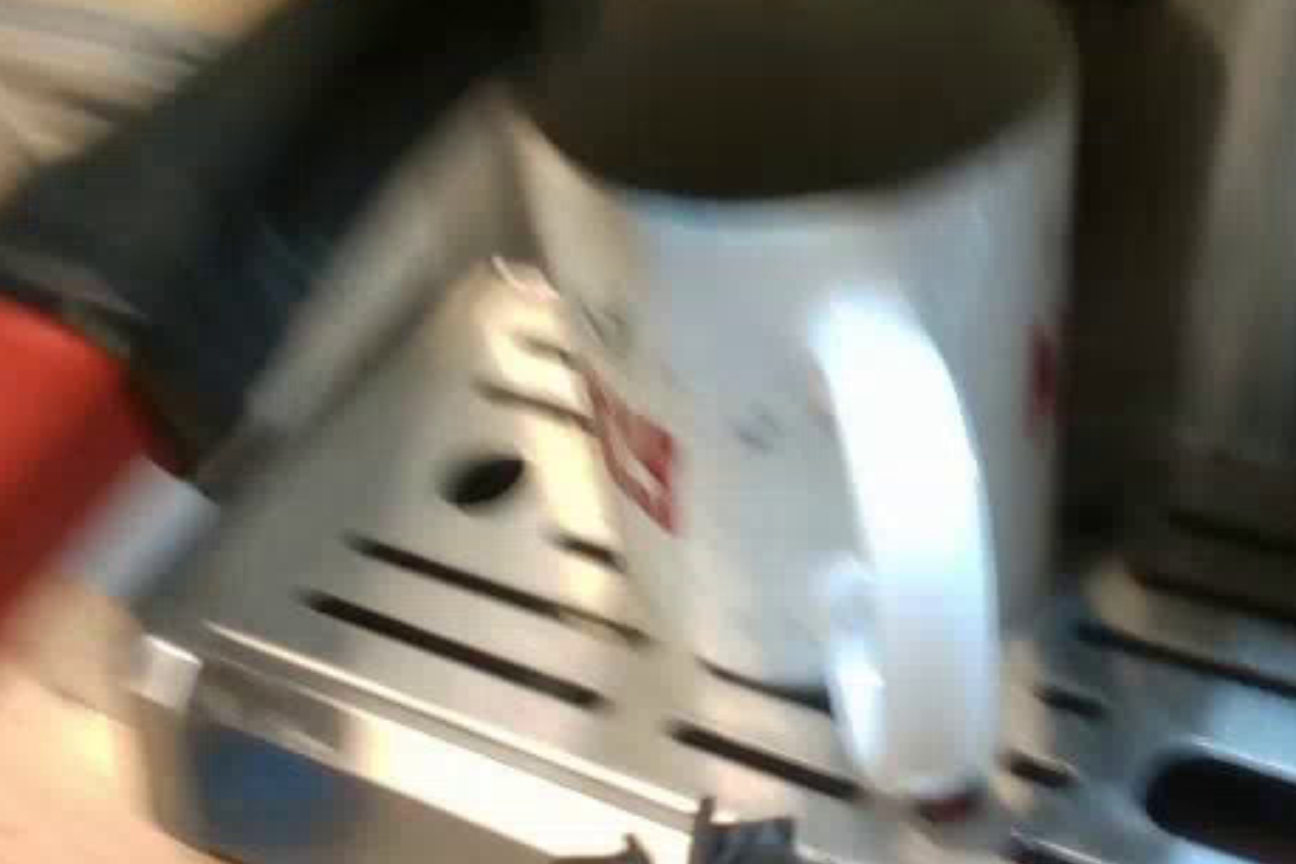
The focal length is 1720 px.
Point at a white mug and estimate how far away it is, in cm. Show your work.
Position in the image: (800, 153)
Edge pixels: (582, 348), (1053, 373)
Apparent size = sqrt((1053 - 582)^2 + (373 - 348)^2) = 472 px
True size ≈ 7.4 cm
Depth = focal length * true size / apparent size = 1720 * 7.4 / 472 = 27.0 cm
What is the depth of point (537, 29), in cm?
23.1
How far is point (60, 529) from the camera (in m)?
0.164
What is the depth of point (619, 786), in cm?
29.2
